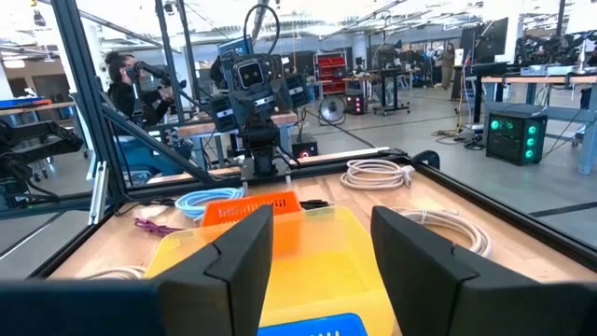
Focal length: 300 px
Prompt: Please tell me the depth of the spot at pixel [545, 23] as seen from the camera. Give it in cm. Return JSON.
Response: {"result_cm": 356}

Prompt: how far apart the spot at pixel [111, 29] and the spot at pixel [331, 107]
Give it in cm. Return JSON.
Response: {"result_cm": 356}

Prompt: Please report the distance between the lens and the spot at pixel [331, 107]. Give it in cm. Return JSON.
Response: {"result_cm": 544}

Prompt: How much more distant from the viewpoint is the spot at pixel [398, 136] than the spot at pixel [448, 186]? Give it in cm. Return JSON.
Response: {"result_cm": 385}

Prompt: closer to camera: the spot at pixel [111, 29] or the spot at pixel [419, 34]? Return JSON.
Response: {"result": "spot at pixel [111, 29]"}

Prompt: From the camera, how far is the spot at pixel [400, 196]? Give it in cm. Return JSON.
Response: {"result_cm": 61}

